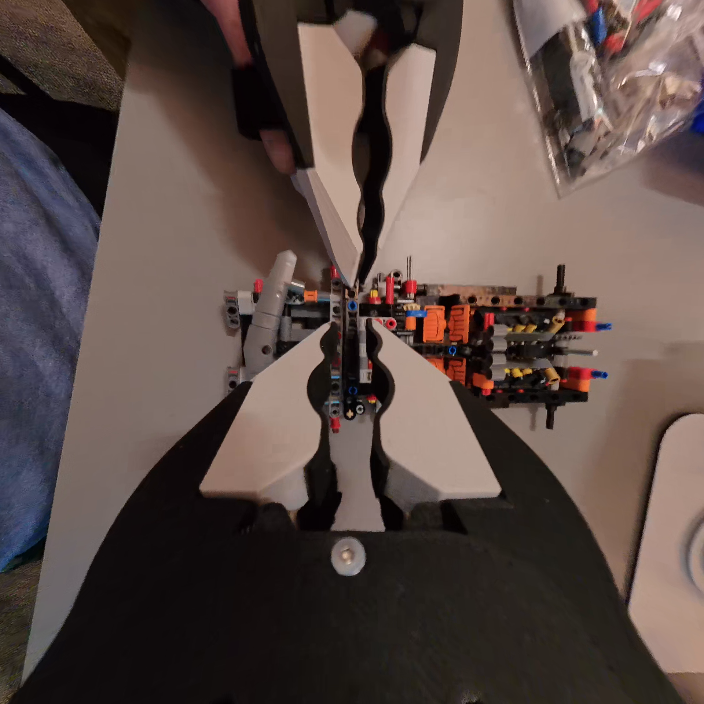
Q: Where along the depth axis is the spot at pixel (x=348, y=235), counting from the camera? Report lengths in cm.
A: about 14.5 centimetres
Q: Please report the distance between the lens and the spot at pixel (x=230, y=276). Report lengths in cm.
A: about 20.0 centimetres
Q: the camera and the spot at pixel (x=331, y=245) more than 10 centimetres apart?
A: yep
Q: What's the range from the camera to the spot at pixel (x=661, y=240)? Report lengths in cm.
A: about 23.3 centimetres
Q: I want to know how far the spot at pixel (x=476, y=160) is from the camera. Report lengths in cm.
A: about 21.3 centimetres
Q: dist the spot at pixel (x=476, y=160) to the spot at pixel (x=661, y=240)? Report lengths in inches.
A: about 6.4 inches
